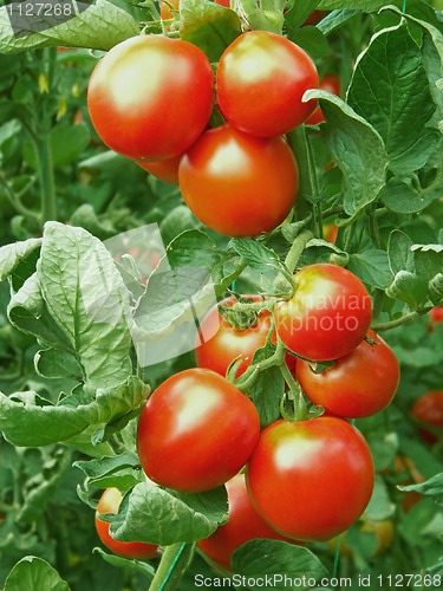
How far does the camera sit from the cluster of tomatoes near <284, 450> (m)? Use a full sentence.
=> From the lens, the cluster of tomatoes near <284, 450> is about 0.879 metres away.
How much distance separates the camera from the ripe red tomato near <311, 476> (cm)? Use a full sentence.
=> From the lens, the ripe red tomato near <311, 476> is about 87.4 centimetres away.
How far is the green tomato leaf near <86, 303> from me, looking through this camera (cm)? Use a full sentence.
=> The depth of the green tomato leaf near <86, 303> is 84.0 centimetres.
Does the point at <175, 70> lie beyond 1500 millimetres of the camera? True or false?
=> False
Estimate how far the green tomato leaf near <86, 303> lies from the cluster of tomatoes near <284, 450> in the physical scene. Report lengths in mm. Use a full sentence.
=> The distance of the cluster of tomatoes near <284, 450> from the green tomato leaf near <86, 303> is about 139 millimetres.
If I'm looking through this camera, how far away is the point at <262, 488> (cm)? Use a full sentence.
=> The depth of the point at <262, 488> is 88.7 centimetres.
